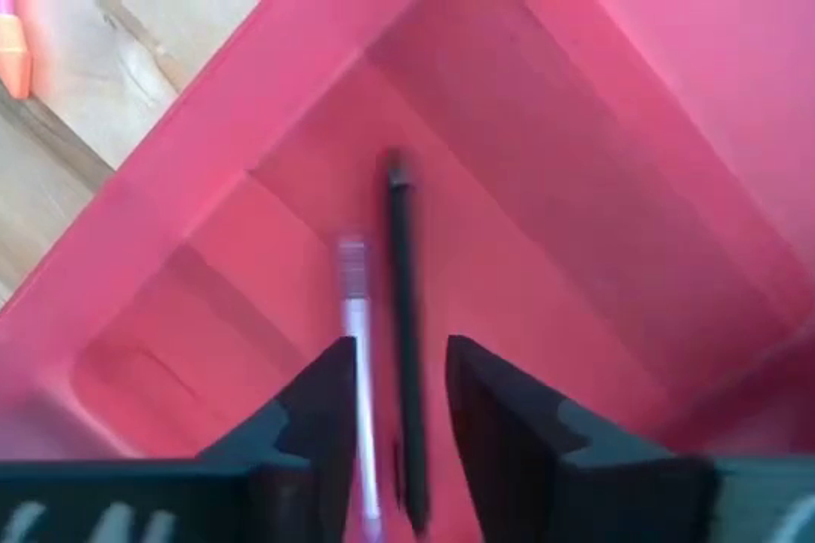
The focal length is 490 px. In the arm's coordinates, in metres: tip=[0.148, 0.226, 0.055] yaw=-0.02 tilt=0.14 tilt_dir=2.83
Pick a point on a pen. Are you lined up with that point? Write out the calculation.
Pen: at (400, 189)
Where the gripper would land: (418, 268)
Offset right in the picture ~ -0.007 m
Offset up in the picture ~ 0.027 m
Picture right, in the arm's axes = (cos(yaw), sin(yaw)) = (cos(-0.02), sin(-0.02)) = (1.000, -0.020)
Picture up, in the arm's axes = (-sin(yaw), cos(yaw)) = (0.020, 1.000)
Move = offset right * picture right + offset up * picture up = -0.007 * (1.000, -0.020) + 0.027 * (0.020, 1.000) = (-0.006, 0.027) m
New position = tip + move = (0.148, 0.226) + (-0.006, 0.027) = (0.142, 0.253) m
Distance to move = sqrt((-0.006)**2 + 0.027**2) = 0.028 m
Lined up (within 0.02 m)? 0.028 >= 0.02, so no
